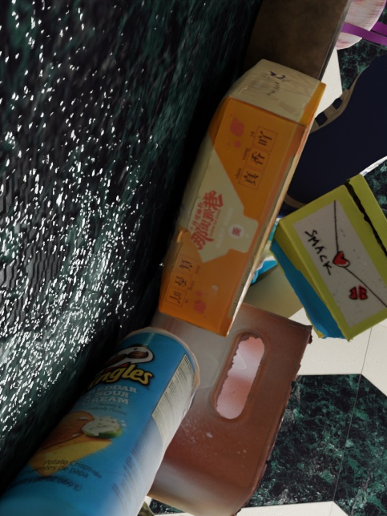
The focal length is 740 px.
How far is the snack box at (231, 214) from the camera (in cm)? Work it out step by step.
Opposite edges: (284, 65), (187, 322)
Physical size ≈ 23.3 cm
Apparent size = √((284 - 187)² + (322 - 65)²) = 275 px
Depth = focal length · physical size / apparent size = 740 · 23.3 / 275 = 62.7 cm
